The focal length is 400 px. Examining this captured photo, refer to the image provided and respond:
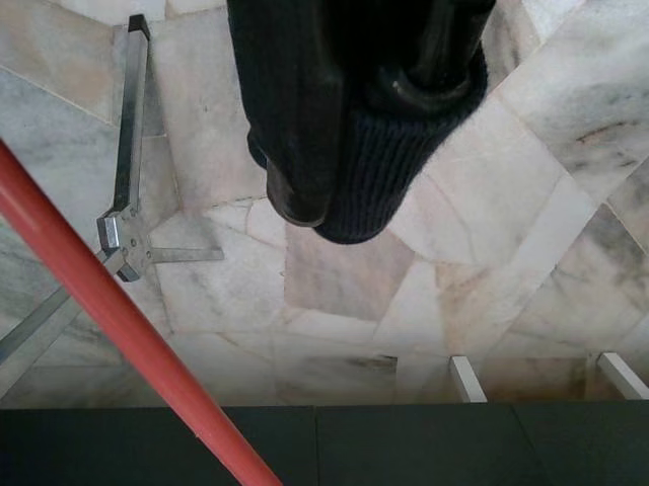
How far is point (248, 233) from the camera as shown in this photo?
31.48 inches

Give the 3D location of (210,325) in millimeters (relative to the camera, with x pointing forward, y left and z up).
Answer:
(909, 255, -168)

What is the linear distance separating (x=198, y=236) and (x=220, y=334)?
0.25 meters

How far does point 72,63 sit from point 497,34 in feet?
2.21

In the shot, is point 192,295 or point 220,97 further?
point 192,295

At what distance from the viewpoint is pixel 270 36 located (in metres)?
0.06

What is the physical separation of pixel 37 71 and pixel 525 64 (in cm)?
78.8

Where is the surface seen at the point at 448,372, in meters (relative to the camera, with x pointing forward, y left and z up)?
(1.017, -0.312, -0.306)

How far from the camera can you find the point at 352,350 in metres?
0.96

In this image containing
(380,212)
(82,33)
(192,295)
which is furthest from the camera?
(192,295)

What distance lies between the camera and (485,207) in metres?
0.79

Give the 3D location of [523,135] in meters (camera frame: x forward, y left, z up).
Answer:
(0.725, -0.358, 0.208)

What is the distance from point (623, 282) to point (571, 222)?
0.23 m

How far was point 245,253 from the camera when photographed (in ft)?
2.70

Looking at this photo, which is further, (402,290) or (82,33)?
(402,290)

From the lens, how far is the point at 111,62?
2.085ft

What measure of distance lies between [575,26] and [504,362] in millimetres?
739

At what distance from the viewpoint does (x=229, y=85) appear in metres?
0.66

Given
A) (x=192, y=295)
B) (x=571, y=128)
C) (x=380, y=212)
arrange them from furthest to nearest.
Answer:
(x=192, y=295) > (x=571, y=128) > (x=380, y=212)

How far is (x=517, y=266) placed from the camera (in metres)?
0.87

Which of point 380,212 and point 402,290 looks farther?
point 402,290

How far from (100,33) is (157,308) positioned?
0.53 m

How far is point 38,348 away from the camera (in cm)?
31.8
